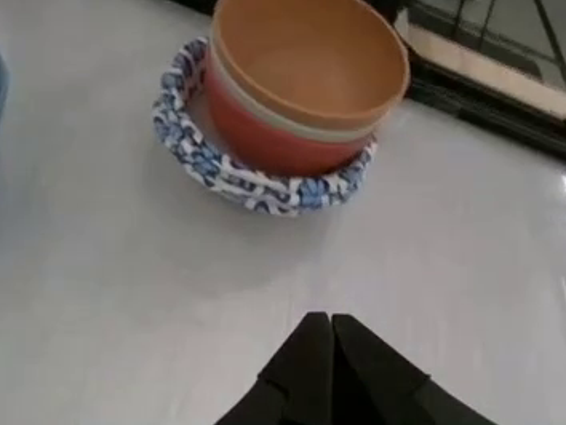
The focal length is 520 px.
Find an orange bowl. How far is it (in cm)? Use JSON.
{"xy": [309, 48], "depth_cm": 43.0}
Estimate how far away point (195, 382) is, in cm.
36.0
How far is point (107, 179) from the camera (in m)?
0.418
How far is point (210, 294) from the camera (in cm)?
40.0
